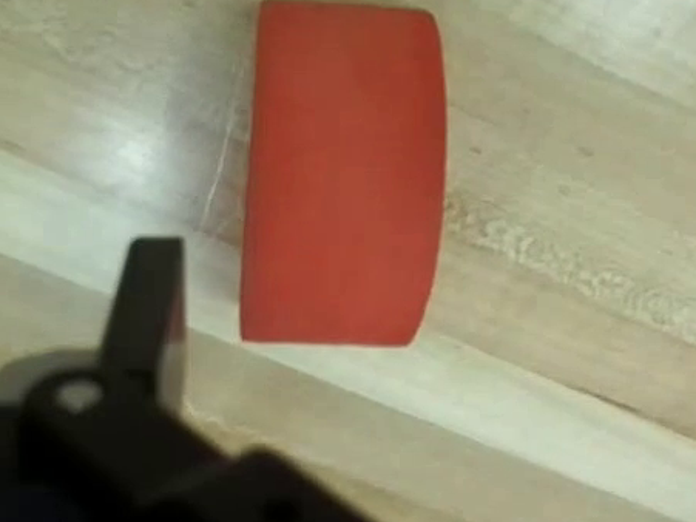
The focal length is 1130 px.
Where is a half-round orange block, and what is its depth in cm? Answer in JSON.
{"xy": [348, 125], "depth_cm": 20.6}
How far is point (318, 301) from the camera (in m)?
0.212
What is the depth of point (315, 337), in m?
0.221
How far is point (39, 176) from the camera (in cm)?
25.5
